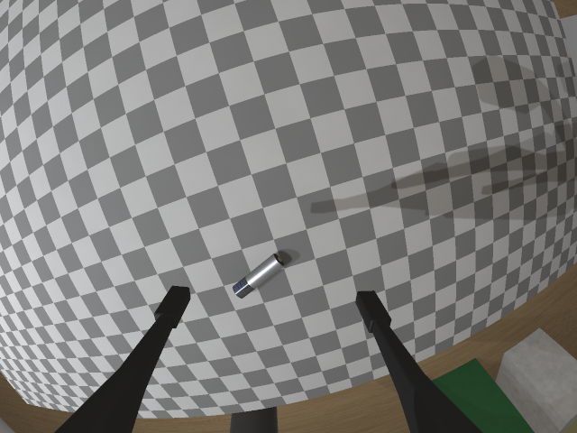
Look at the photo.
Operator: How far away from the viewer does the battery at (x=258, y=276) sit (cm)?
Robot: Roughly 22.9 cm.
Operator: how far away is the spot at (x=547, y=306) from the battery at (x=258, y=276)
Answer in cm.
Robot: Roughly 209.7 cm.
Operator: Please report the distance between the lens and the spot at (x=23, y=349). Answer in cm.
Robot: Roughly 26.3 cm.
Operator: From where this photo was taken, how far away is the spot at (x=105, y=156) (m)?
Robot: Roughly 0.204 m.
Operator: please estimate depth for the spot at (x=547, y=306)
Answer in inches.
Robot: Roughly 46.6 in.
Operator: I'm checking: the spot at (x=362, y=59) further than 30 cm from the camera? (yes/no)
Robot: No.
